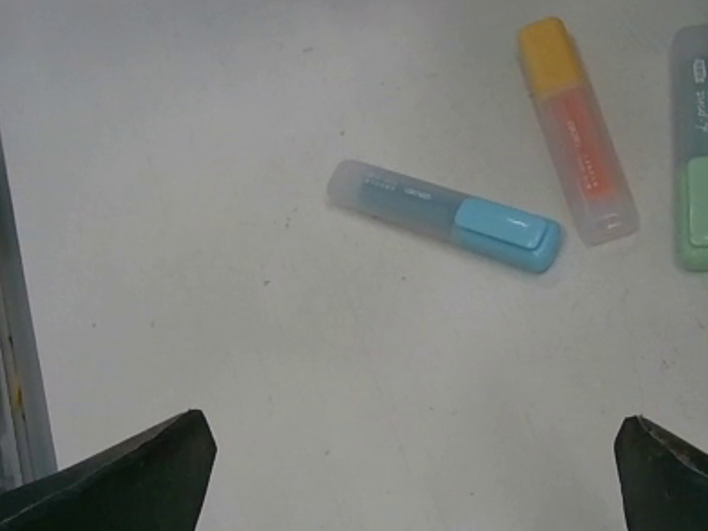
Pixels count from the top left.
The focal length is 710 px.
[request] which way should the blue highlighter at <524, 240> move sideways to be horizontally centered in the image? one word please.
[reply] left
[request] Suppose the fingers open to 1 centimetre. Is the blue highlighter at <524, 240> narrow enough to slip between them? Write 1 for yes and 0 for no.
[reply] 0
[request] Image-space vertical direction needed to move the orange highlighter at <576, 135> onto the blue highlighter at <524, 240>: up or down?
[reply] down
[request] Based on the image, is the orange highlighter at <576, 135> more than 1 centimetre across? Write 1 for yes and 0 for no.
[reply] 1
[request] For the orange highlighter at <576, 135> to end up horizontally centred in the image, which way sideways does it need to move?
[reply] left
